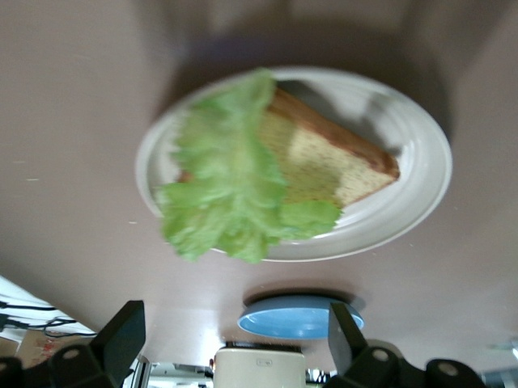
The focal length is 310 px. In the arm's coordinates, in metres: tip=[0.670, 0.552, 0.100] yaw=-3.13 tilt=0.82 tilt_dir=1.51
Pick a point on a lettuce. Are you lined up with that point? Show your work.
Lettuce: pixel (229, 209)
Spot straight below the gripper: (248, 221)
Offset right in the image: about -0.013 m
Offset up in the image: about 0.003 m
Image right, in the arm's axes = (cos(yaw), sin(yaw)) = (cos(-3.13), sin(-3.13)) = (-1.000, -0.012)
Image up, in the arm's axes = (-sin(yaw), cos(yaw)) = (0.012, -1.000)
Move = offset right * image right + offset up * image up = -0.013 * (-1.000, -0.012) + 0.003 * (0.012, -1.000) = (0.013, -0.003) m
Goal = tip + move = (0.670, 0.552) + (0.013, -0.003) = (0.683, 0.549) m
Length of the move = sqrt(0.013^2 + (-0.003)^2) = 0.013 m
Lined up (within 0.02 m)? 0.013 < 0.02, so yes
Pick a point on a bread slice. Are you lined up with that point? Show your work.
Bread slice: pixel (328, 163)
Spot straight below the gripper: (248, 221)
Offset right in the image: about 0.045 m
Offset up in the image: about 0.029 m
Image right, in the arm's axes = (cos(yaw), sin(yaw)) = (cos(-3.13), sin(-3.13)) = (-1.000, -0.012)
Image up, in the arm's axes = (-sin(yaw), cos(yaw)) = (0.012, -1.000)
Move = offset right * image right + offset up * image up = 0.045 * (-1.000, -0.012) + 0.029 * (0.012, -1.000) = (-0.045, -0.030) m
Goal = tip + move = (0.670, 0.552) + (-0.045, -0.030) = (0.625, 0.522) m
Length of the move = sqrt((-0.045)^2 + (-0.030)^2) = 0.054 m
Lined up (within 0.02 m)? 0.054 >= 0.02, so no
